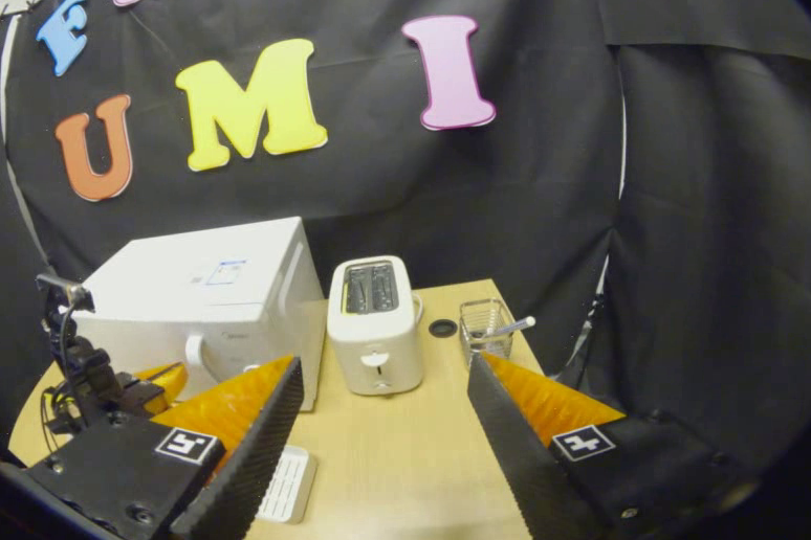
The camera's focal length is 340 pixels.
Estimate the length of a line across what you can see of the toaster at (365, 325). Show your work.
Real size ≈ 12.5 cm
Edge pixels: (327, 326), (418, 324)
Size in the image = √((418 − 327)² + (326 − 324)²) = 91 px
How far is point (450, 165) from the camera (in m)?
0.754
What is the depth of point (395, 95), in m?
0.698
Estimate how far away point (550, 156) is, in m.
0.751
